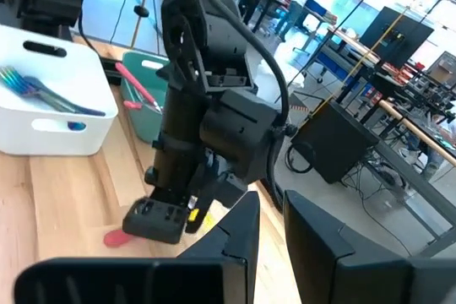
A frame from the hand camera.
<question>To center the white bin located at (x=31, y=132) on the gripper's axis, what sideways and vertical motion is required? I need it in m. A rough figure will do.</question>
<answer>Shift 0.27 meters left and 0.04 meters down.</answer>
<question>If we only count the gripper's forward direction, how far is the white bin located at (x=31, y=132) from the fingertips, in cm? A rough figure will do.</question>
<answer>Estimated 22 centimeters.</answer>
